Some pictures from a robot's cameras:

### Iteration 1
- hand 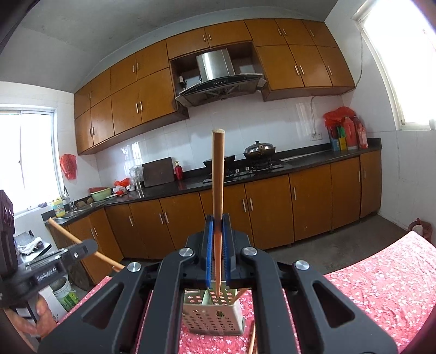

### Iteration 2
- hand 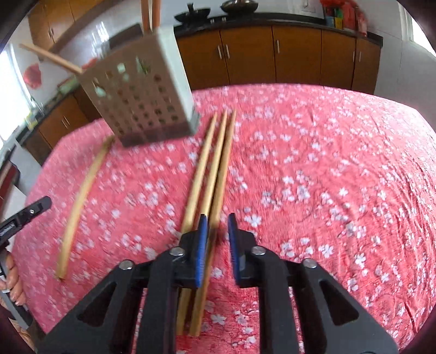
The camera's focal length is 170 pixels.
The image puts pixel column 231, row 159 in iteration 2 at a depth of 0.2 meters.
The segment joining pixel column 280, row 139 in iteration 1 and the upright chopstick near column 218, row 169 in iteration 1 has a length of 1.9 meters.
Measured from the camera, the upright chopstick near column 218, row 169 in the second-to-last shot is 0.1 meters away.
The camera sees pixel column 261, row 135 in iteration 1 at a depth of 1.8 meters.
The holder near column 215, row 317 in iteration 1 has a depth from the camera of 0.2 meters.
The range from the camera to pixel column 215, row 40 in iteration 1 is 1.3 meters.
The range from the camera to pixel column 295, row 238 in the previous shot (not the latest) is 1.4 meters.
